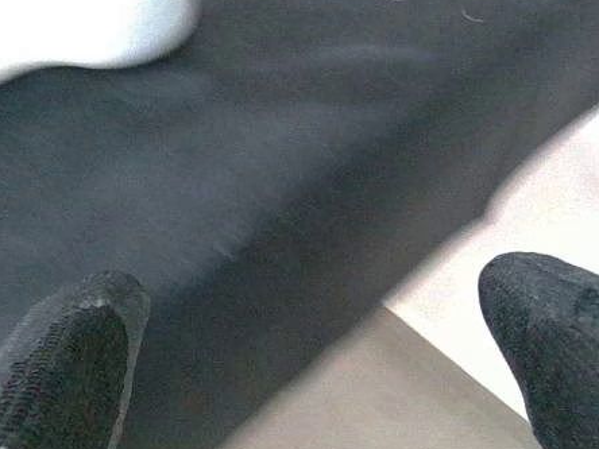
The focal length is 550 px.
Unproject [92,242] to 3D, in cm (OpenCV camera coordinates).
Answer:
(-6.6, 0.6, 17.3)

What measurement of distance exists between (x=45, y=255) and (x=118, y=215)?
0.084 ft

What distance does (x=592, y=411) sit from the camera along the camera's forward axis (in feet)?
0.232

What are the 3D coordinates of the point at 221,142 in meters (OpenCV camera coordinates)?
(-0.029, -0.030, 0.201)

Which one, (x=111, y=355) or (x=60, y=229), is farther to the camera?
(x=60, y=229)

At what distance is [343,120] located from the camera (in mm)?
214

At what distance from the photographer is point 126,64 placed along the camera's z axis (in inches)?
8.35

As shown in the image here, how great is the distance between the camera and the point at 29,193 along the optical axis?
180 millimetres

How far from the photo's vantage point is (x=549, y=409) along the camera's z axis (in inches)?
3.14

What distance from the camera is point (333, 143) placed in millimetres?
209

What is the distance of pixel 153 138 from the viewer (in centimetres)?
19.8

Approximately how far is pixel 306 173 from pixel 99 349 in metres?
0.133

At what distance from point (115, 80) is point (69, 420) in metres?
0.168

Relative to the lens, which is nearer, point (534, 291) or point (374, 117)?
point (534, 291)

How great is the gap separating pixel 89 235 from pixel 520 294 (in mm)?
134

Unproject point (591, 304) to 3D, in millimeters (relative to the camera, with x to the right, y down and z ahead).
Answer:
(39, 11, 75)

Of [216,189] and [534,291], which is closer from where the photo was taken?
[534,291]

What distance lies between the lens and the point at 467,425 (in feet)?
2.765

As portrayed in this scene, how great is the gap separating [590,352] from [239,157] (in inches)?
5.74

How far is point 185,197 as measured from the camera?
0.612ft
